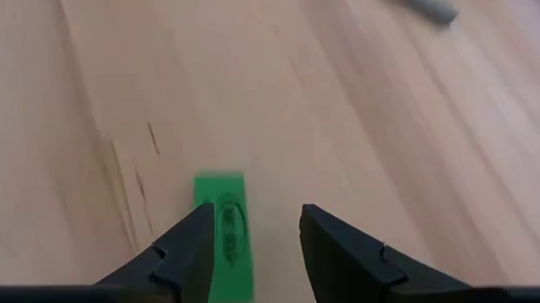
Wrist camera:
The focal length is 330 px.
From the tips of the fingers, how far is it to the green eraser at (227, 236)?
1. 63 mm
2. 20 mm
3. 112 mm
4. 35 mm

2

